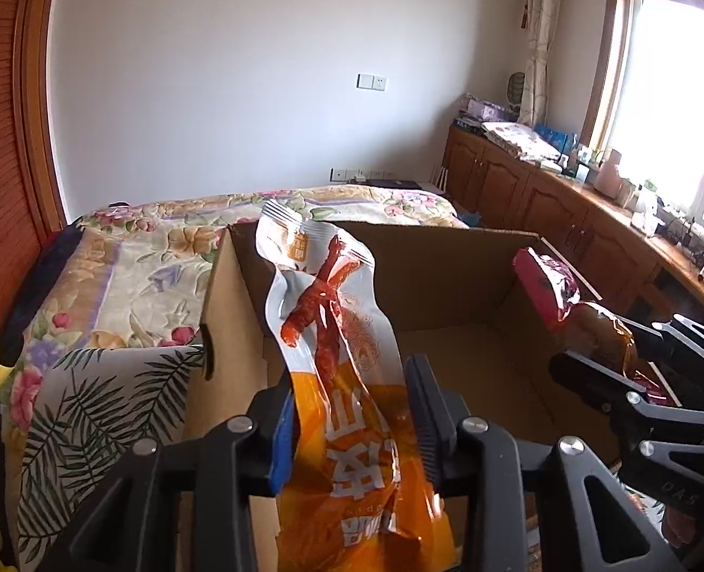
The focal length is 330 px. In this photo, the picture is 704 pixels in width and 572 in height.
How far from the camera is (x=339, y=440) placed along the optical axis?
0.339ft

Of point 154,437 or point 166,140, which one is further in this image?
point 166,140

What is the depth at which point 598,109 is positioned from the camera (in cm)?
116.5

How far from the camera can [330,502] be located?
9.1cm

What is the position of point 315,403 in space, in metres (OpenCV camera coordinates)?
(-0.012, 0.039, 0.105)

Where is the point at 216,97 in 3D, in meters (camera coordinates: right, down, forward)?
(-0.716, -0.975, 1.405)

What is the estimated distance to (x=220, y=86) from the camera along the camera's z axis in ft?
4.50

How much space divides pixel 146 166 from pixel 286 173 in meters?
0.84

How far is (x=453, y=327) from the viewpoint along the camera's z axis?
35.0cm

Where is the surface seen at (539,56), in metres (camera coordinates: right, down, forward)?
(1.048, -1.289, 1.278)

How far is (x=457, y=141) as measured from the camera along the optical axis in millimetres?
1828

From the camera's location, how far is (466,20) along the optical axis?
1.41m

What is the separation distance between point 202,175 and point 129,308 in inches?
51.30

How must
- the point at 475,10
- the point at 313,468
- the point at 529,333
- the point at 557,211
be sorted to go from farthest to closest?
the point at 475,10, the point at 557,211, the point at 529,333, the point at 313,468

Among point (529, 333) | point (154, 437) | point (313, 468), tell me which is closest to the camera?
point (313, 468)

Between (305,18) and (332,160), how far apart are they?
2.836 feet

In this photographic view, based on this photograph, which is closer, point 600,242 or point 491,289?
point 491,289

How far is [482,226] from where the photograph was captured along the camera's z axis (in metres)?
1.72

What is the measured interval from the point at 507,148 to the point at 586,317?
1622 mm

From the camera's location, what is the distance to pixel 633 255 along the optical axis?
0.88 metres

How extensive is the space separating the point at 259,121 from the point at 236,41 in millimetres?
485

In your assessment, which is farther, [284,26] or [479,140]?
[479,140]

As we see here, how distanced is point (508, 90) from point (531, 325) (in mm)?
2146
